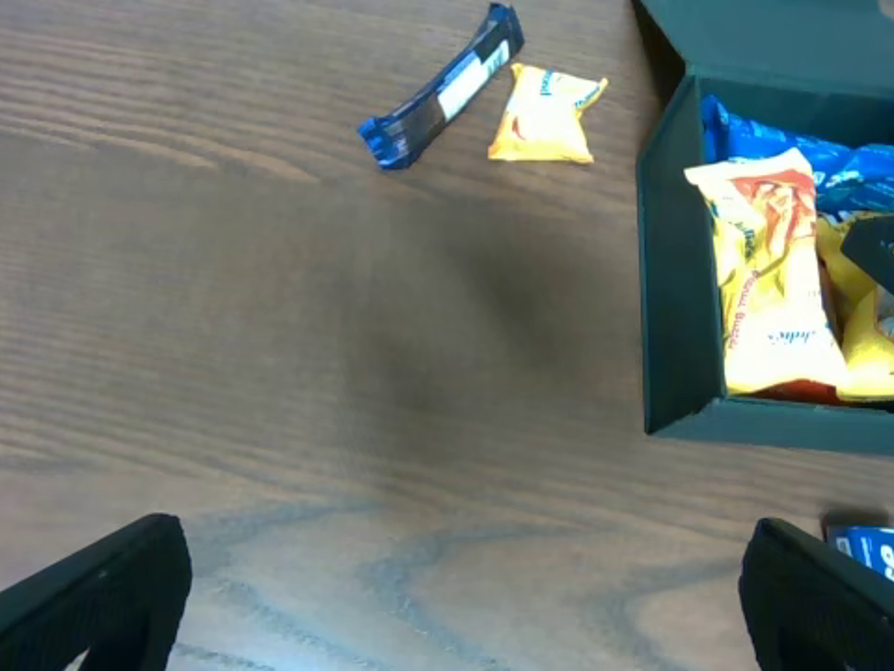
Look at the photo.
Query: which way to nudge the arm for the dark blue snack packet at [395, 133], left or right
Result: Left.
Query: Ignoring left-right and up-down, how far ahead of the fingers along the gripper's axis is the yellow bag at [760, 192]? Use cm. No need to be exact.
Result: 22 centimeters.
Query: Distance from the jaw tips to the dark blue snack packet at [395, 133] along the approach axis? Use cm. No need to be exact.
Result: 30 centimeters.
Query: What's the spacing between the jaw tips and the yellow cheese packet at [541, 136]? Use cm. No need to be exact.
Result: 31 centimeters.
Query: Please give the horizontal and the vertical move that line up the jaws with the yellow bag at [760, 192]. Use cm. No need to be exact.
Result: Right 15 centimeters / up 1 centimeter.
